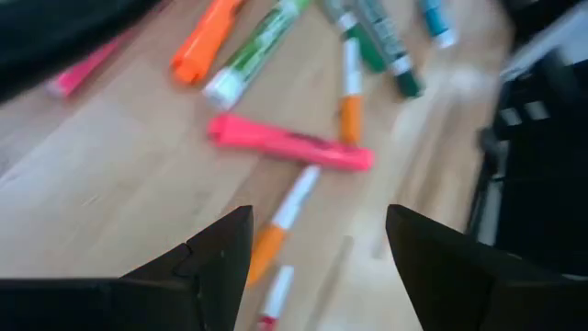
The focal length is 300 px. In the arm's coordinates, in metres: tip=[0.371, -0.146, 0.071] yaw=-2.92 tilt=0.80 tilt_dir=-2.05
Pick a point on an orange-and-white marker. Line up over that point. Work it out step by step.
Orange-and-white marker: at (279, 222)
Where the gripper would land: (237, 226)
Error right in the picture ≈ 0.024 m
Error up in the picture ≈ 0.004 m
Picture right, in the arm's axes = (cos(yaw), sin(yaw)) = (cos(-2.92), sin(-2.92)) = (-0.976, -0.220)
Picture up, in the arm's axes = (-sin(yaw), cos(yaw)) = (0.220, -0.976)
Move = error right × picture right + error up × picture up = 0.024 × (-0.976, -0.220) + 0.004 × (0.220, -0.976) = (-0.023, -0.009) m
Target = tip + move = (0.371, -0.146) + (-0.023, -0.009) = (0.348, -0.155) m
Distance to move = √((-0.023)² + (-0.009)²) = 0.025 m
Lined up before moving (within 0.02 m)? 0.025 ≥ 0.02, so no
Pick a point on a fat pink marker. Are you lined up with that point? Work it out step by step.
Fat pink marker: at (290, 145)
Where the gripper would land: (237, 226)
Error right in the picture ≈ 0.027 m
Error up in the picture ≈ 0.050 m
Picture right, in the arm's axes = (cos(yaw), sin(yaw)) = (cos(-2.92), sin(-2.92)) = (-0.976, -0.220)
Picture up, in the arm's axes = (-sin(yaw), cos(yaw)) = (0.220, -0.976)
Move = error right × picture right + error up × picture up = 0.027 × (-0.976, -0.220) + 0.050 × (0.220, -0.976) = (-0.015, -0.055) m
Target = tip + move = (0.371, -0.146) + (-0.015, -0.055) = (0.356, -0.201) m
Distance to move = √((-0.015)² + (-0.055)²) = 0.057 m
Lined up (within 0.02 m)? 0.057 ≥ 0.02, so no
